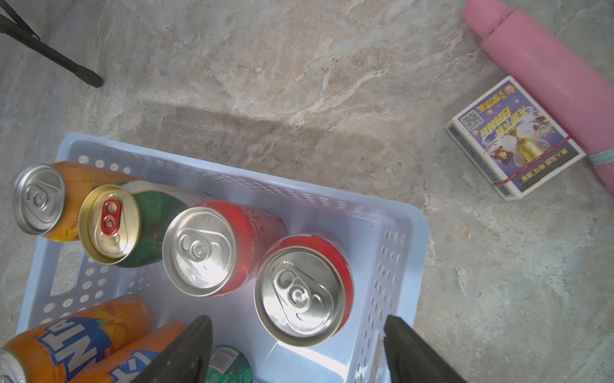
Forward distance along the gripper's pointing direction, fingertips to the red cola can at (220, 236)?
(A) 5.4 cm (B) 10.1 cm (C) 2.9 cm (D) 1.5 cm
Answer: (A)
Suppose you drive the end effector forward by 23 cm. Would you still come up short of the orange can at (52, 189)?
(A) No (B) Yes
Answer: (A)
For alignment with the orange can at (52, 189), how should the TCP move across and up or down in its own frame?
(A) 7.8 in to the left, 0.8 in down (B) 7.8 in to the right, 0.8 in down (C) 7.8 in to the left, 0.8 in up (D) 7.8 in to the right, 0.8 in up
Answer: (C)
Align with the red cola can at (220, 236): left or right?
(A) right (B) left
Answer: (B)
